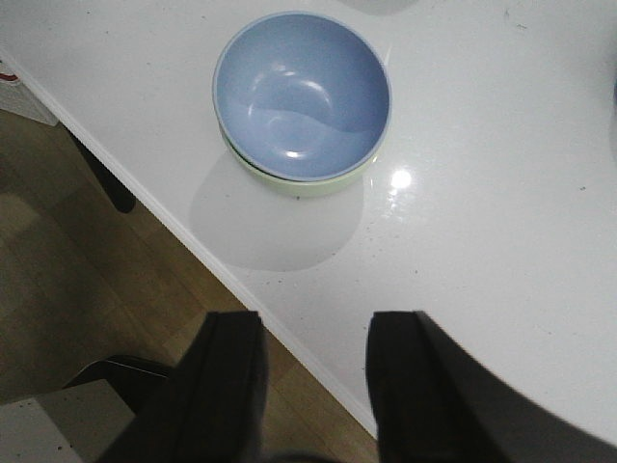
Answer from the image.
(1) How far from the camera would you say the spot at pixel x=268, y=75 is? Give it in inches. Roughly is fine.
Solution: The camera is 15 inches from the spot at pixel x=268, y=75.
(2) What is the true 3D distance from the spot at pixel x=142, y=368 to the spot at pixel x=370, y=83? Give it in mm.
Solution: ~891 millimetres
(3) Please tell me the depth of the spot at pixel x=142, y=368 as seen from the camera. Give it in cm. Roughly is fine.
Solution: Close to 104 centimetres.
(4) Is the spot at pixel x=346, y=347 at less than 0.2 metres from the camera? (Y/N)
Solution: N
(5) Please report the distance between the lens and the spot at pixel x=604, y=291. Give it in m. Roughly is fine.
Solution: Roughly 0.37 metres from the viewpoint.
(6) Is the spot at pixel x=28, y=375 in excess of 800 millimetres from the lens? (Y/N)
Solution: Y
